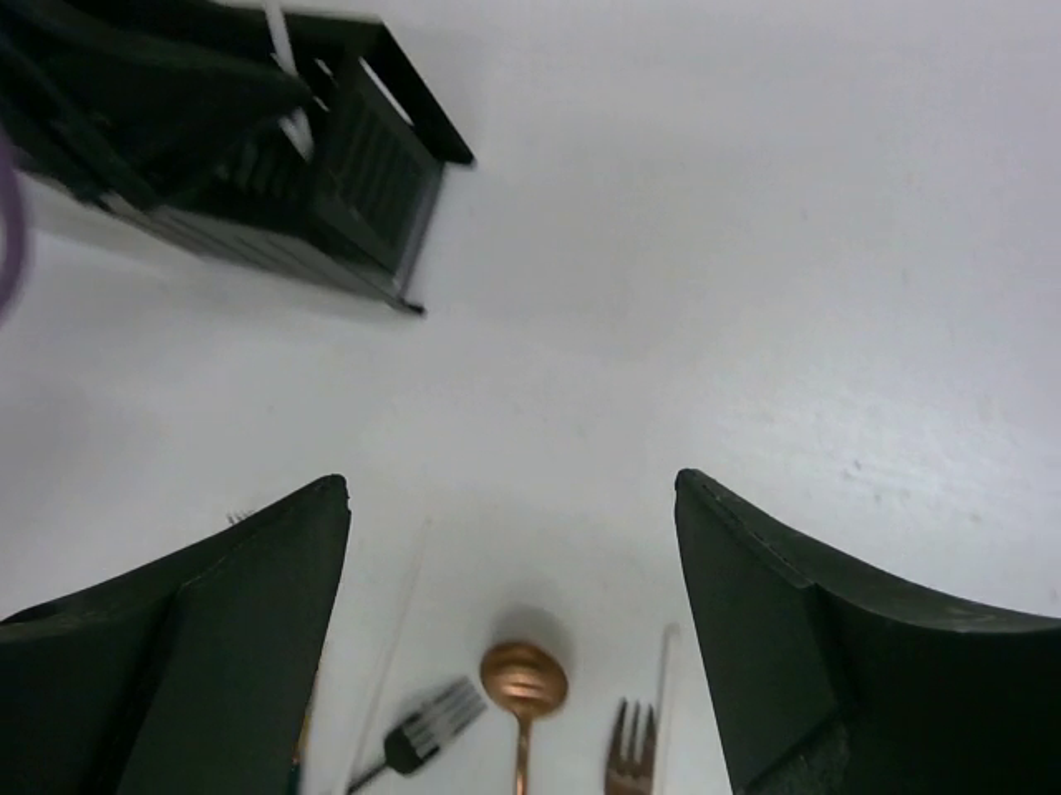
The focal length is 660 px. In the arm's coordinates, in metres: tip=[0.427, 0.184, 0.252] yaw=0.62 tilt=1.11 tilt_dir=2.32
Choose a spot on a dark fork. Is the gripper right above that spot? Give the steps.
Dark fork: at (433, 727)
Spot straight below the gripper: (630, 521)
Gap right in the image ≈ -0.112 m
Gap up in the image ≈ -0.109 m
Image right, in the arm's axes = (cos(yaw), sin(yaw)) = (cos(0.62), sin(0.62)) = (0.814, 0.581)
Image up, in the arm's axes = (-sin(yaw), cos(yaw)) = (-0.581, 0.814)
Move = gap right * image right + gap up * image up = -0.112 * (0.814, 0.581) + (-0.109) * (-0.581, 0.814) = (-0.028, -0.154) m
Target = tip + move = (0.427, 0.184) + (-0.028, -0.154) = (0.399, 0.030) m
Distance to move = sqrt((-0.028)^2 + (-0.154)^2) = 0.157 m
Lined up (within 0.02 m)? 0.157 >= 0.02, so no
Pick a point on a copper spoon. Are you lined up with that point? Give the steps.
Copper spoon: at (524, 679)
Spot straight below the gripper: (630, 521)
Gap right in the image ≈ -0.056 m
Gap up in the image ≈ -0.080 m
Image right, in the arm's axes = (cos(yaw), sin(yaw)) = (cos(0.62), sin(0.62)) = (0.814, 0.581)
Image up, in the arm's axes = (-sin(yaw), cos(yaw)) = (-0.581, 0.814)
Move = gap right * image right + gap up * image up = -0.056 * (0.814, 0.581) + (-0.080) * (-0.581, 0.814) = (0.001, -0.098) m
Target = tip + move = (0.427, 0.184) + (0.001, -0.098) = (0.428, 0.086) m
Distance to move = sqrt(0.001^2 + (-0.098)^2) = 0.098 m
Lined up (within 0.02 m)? 0.098 >= 0.02, so no
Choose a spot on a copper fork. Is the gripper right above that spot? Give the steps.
Copper fork: at (632, 761)
Spot straight below the gripper: (630, 521)
Gap right in the image ≈ -0.005 m
Gap up in the image ≈ -0.122 m
Image right, in the arm's axes = (cos(yaw), sin(yaw)) = (cos(0.62), sin(0.62)) = (0.814, 0.581)
Image up, in the arm's axes = (-sin(yaw), cos(yaw)) = (-0.581, 0.814)
Move = gap right * image right + gap up * image up = -0.005 * (0.814, 0.581) + (-0.122) * (-0.581, 0.814) = (0.067, -0.102) m
Target = tip + move = (0.427, 0.184) + (0.067, -0.102) = (0.494, 0.082) m
Distance to move = sqrt(0.067^2 + (-0.102)^2) = 0.122 m
Lined up (within 0.02 m)? 0.122 >= 0.02, so no
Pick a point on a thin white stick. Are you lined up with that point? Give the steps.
Thin white stick: at (672, 636)
Spot straight below the gripper: (630, 521)
Gap right in the image ≈ 0.019 m
Gap up in the image ≈ -0.059 m
Image right, in the arm's axes = (cos(yaw), sin(yaw)) = (cos(0.62), sin(0.62)) = (0.814, 0.581)
Image up, in the arm's axes = (-sin(yaw), cos(yaw)) = (-0.581, 0.814)
Move = gap right * image right + gap up * image up = 0.019 * (0.814, 0.581) + (-0.059) * (-0.581, 0.814) = (0.050, -0.037) m
Target = tip + move = (0.427, 0.184) + (0.050, -0.037) = (0.477, 0.147) m
Distance to move = sqrt(0.050^2 + (-0.037)^2) = 0.062 m
Lined up (within 0.02 m)? 0.062 >= 0.02, so no
